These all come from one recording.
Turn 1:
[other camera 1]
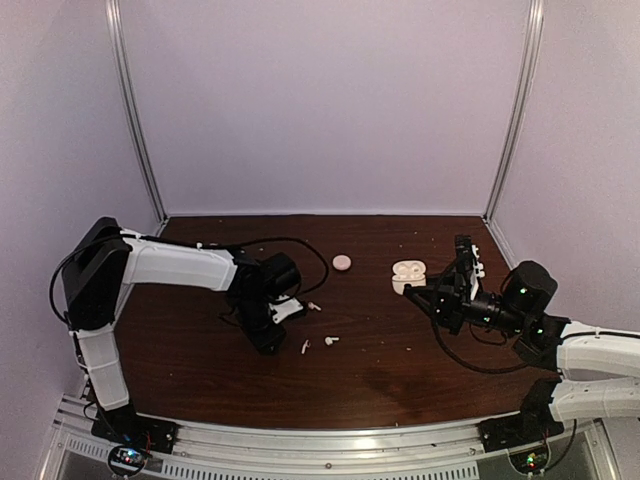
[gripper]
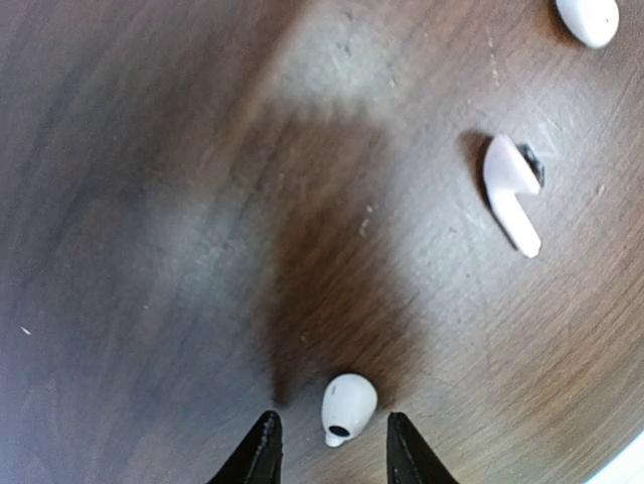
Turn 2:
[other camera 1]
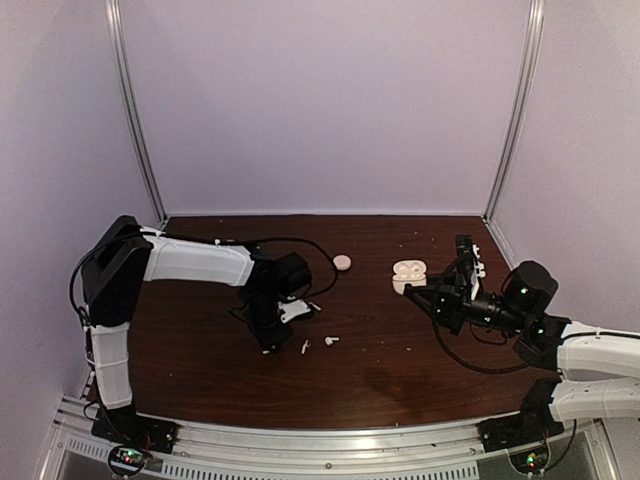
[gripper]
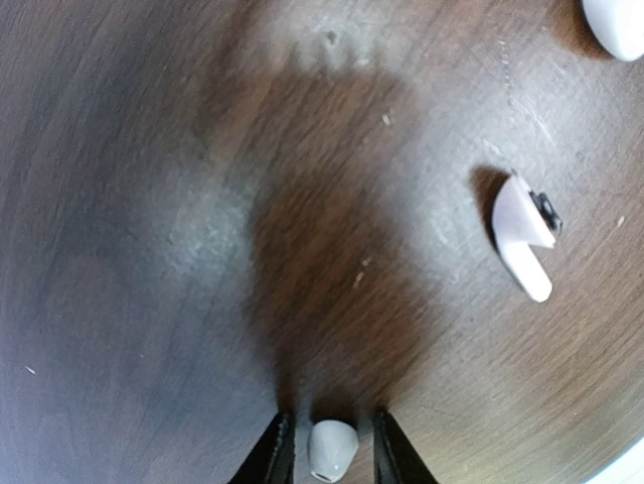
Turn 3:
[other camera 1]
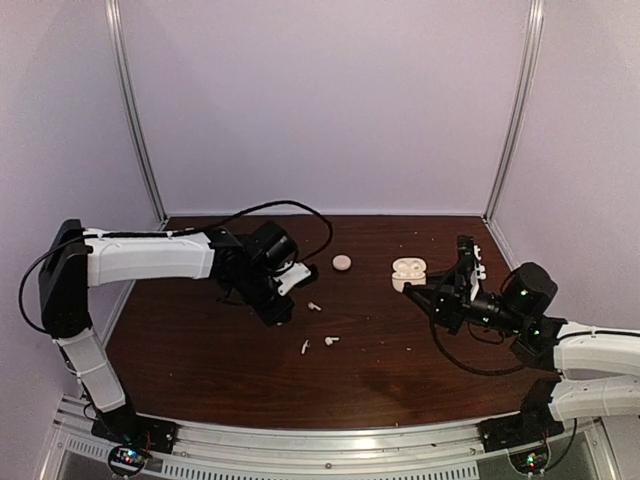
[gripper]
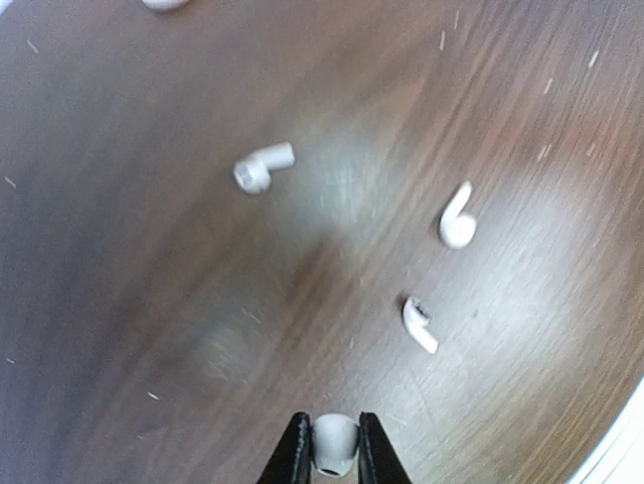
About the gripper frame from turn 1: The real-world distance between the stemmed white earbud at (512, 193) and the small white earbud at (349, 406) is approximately 3 inches.
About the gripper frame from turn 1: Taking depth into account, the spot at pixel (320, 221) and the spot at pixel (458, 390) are 3 inches apart.
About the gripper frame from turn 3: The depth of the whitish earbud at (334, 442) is 3 inches.
